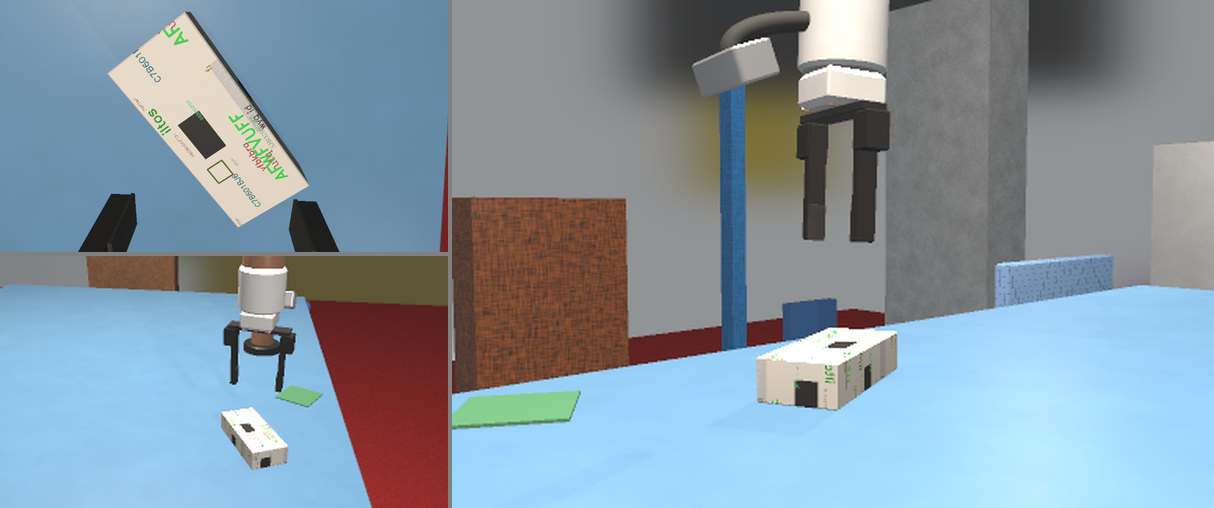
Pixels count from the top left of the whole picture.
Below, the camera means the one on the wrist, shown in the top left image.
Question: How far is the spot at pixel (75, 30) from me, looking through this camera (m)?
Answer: 0.192 m

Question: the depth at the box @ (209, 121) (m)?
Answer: 0.181 m

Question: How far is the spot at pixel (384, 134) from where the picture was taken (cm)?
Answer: 21.4 cm

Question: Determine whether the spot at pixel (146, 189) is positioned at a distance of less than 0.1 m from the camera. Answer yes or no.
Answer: No

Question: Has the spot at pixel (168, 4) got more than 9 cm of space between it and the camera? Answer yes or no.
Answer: Yes

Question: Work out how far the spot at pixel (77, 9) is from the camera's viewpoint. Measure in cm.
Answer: 18.8 cm

